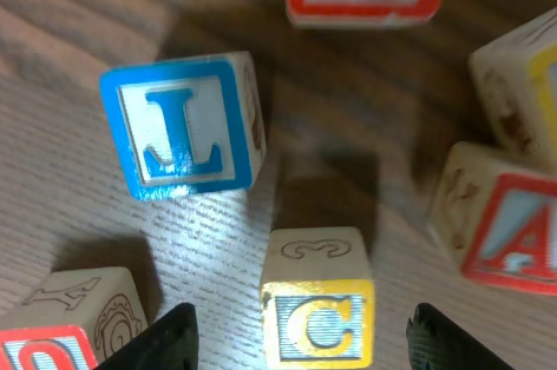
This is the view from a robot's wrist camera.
Can you estimate how wide the block seen at (316, 282) actually is (centimetres)? Answer in a sentence.
For the block seen at (316, 282), the width is 2.9 centimetres.
